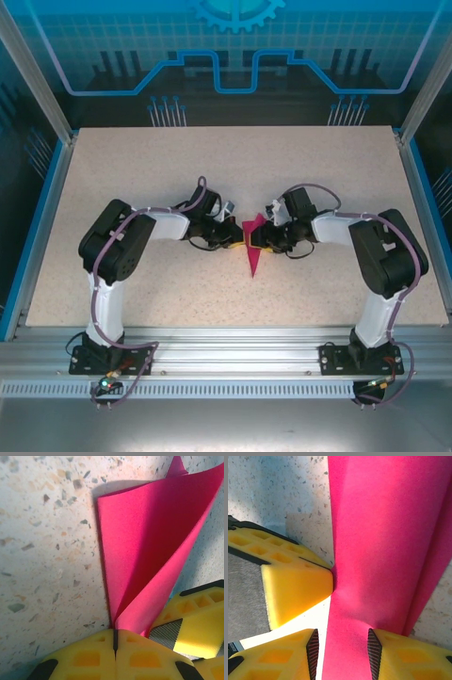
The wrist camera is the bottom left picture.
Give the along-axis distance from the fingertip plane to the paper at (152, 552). About 1.6 cm along the axis.
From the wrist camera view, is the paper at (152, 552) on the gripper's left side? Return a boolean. false
